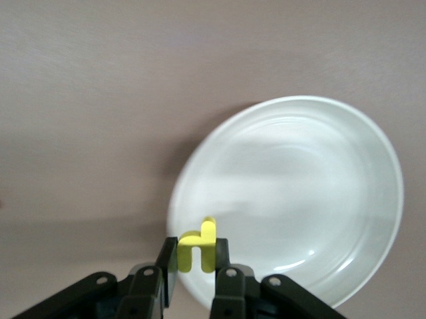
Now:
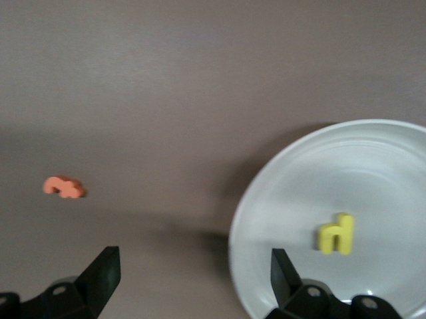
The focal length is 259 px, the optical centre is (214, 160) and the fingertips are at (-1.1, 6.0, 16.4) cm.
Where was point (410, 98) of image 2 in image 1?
[324, 74]
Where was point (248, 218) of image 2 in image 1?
[190, 194]
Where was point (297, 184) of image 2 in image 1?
[232, 162]
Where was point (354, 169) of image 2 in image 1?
[282, 145]
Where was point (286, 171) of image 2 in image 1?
[221, 150]
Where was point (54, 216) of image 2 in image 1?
out of view
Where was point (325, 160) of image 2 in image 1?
[256, 138]
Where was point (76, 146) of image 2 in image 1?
out of view
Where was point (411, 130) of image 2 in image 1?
[327, 104]
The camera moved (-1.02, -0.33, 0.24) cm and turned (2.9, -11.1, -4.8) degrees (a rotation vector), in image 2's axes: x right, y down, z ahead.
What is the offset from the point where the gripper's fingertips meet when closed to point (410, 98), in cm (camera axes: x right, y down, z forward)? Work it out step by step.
Match in image 1: (324, 74)
Lens distortion: small
Corrected for the turn = (324, 74) rotated by (-2.9, 11.1, 4.8) degrees = (394, 92)
Disparity in x = 394 - 410 = -16 px
Pixels from centre = 394 - 214 = 180 px
Depth = (focal length · move right - pixels from centre · move ahead) / disparity = (259 · (-1.02) - 180 · 0.24) / (-16) = (-264.18 - 43.2) / (-16) = -307.38 / (-16) = 19.2 cm
Right of the camera ≈ 14.7 cm
Down from the camera ≈ -4.7 cm
Offset = (right, down, depth) - fingertips = (14.7, -4.7, 19.2) - (-1.1, 6.0, 16.4) = (15.8, -10.7, 2.8) cm
If I closed now, would that point be between the fingertips? no
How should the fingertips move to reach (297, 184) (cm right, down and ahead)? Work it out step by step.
Match in image 1: (232, 162)
Lens distortion: small
Corrected for the turn = (232, 162) rotated by (-2.9, 11.1, 4.8) degrees = (283, 179)
Disparity in x = 283 - 297 = -14 px
Pixels from centre = 283 - 214 = 69 px
Depth = (focal length · move right - pixels from centre · move ahead) / disparity = (259 · (-1.02) - 69 · 0.24) / (-14) = (-264.18 - 16.56) / (-14) = -280.74 / (-14) = 20.1 cm
Right of the camera = (x - centre x) · depth / focal length = (297 - 214) · 20.1 / 259 = 6.4 cm
Down from the camera = (y - centre y) · depth / focal length = (184 - 160) · 20.1 / 259 = 1.9 cm
Offset = (right, down, depth) - fingertips = (6.4, 1.9, 20.1) - (-1.1, 6.0, 16.4) = (7.5, -4.1, 3.7) cm
If I closed now, would that point be between the fingertips? no
